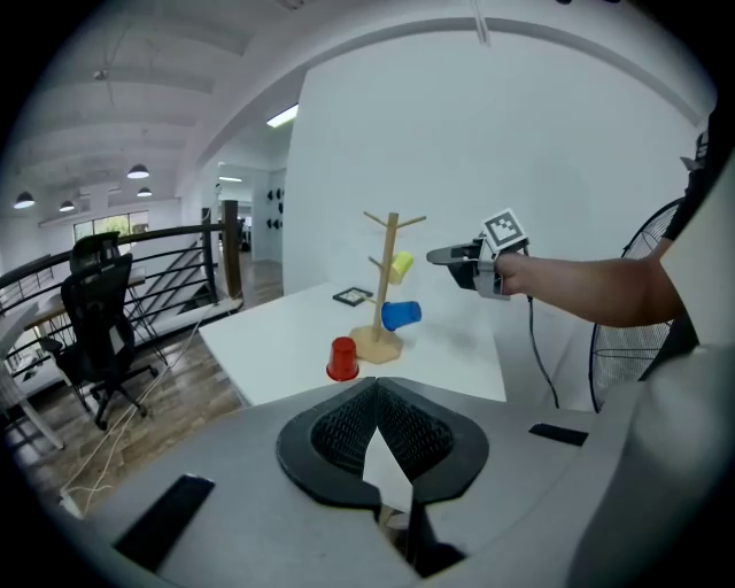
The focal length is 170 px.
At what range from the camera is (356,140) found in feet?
2.08

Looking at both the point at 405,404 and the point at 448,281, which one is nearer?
the point at 405,404

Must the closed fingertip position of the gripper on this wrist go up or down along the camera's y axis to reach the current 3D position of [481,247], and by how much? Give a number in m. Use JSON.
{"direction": "up", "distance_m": 0.136}

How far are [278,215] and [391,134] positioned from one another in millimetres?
4146

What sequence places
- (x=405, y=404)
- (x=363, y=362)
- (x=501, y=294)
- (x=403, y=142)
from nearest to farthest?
(x=405, y=404) < (x=501, y=294) < (x=363, y=362) < (x=403, y=142)

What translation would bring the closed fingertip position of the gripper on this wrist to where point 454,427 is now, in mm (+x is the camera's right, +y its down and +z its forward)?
(23, -4, -60)

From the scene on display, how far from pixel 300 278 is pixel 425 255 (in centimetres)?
75.0

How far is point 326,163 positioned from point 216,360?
0.92 m

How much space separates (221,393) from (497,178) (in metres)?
1.86

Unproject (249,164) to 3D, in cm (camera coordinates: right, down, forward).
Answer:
(-278.6, -297.3, 299.9)

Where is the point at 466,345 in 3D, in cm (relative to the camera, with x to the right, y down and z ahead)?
(31.3, 17.0, 50.8)

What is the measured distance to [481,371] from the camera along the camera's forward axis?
1.309 ft

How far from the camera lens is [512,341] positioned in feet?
1.79

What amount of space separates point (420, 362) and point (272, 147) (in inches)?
208.21

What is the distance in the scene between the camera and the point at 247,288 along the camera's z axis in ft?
8.57

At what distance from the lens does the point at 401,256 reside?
0.44 metres

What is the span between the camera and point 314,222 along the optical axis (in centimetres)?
86.4

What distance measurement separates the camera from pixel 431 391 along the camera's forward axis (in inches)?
3.45

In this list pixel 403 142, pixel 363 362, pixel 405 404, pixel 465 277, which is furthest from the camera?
pixel 403 142

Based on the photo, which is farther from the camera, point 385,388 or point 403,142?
point 403,142

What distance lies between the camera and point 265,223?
400.2 cm

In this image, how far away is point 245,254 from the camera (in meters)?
4.76

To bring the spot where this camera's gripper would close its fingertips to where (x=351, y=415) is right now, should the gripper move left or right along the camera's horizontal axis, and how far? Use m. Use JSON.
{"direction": "left", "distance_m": 0.017}

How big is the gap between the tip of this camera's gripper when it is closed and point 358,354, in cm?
32.5

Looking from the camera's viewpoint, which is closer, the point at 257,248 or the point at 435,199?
the point at 435,199

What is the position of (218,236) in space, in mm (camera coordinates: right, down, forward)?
(-3503, -1320, 3168)

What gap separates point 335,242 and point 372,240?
0.672 ft
